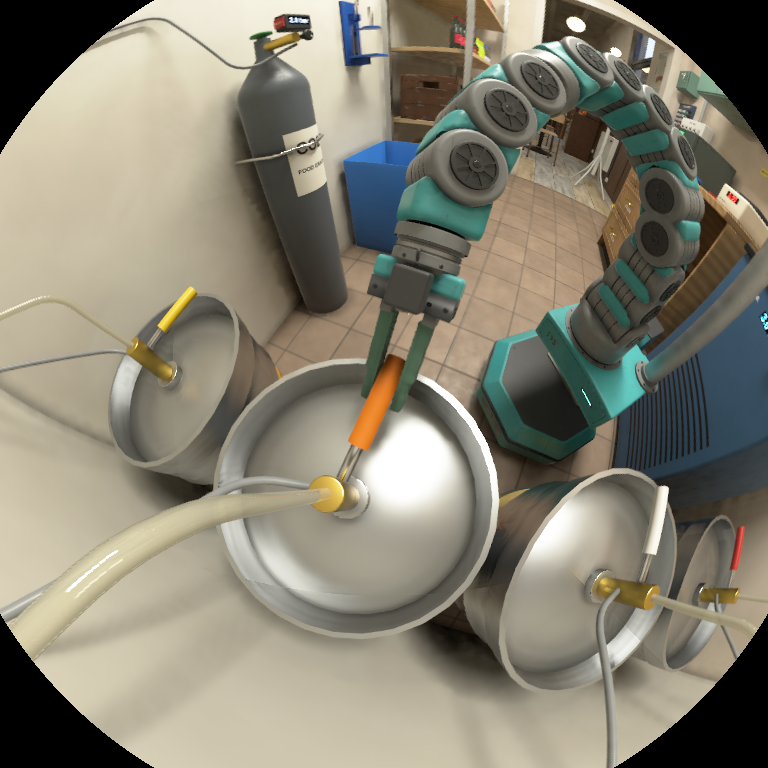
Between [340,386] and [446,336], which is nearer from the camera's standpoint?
[340,386]

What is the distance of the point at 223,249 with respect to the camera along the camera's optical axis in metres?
0.66

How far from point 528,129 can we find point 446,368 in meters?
0.87

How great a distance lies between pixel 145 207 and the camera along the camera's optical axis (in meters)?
0.36

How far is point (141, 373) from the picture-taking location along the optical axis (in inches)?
18.90

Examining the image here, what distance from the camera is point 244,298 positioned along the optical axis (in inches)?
33.18

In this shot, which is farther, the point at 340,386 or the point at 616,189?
the point at 616,189

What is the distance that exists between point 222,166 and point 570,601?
1.23m

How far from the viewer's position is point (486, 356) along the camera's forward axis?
99.5 cm

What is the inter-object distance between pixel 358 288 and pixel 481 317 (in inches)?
22.09

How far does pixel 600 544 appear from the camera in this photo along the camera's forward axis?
284mm

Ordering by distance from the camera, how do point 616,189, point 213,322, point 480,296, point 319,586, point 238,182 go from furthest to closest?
1. point 616,189
2. point 480,296
3. point 238,182
4. point 213,322
5. point 319,586

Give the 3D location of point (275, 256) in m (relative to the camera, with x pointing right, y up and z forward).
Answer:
(-0.411, 0.483, 0.887)

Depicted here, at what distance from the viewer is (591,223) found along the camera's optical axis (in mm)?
1538

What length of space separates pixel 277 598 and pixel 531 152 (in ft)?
15.82

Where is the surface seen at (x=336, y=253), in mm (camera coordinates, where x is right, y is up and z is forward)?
(-174, 477, 897)

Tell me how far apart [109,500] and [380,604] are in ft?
1.80

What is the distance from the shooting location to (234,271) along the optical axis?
0.74 meters

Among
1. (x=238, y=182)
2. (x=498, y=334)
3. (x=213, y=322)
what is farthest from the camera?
(x=498, y=334)

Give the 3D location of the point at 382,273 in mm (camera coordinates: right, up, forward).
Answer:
(-1, 98, 226)

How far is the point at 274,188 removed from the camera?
581 millimetres

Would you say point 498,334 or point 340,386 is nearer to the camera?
point 340,386

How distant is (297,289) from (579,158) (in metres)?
5.67
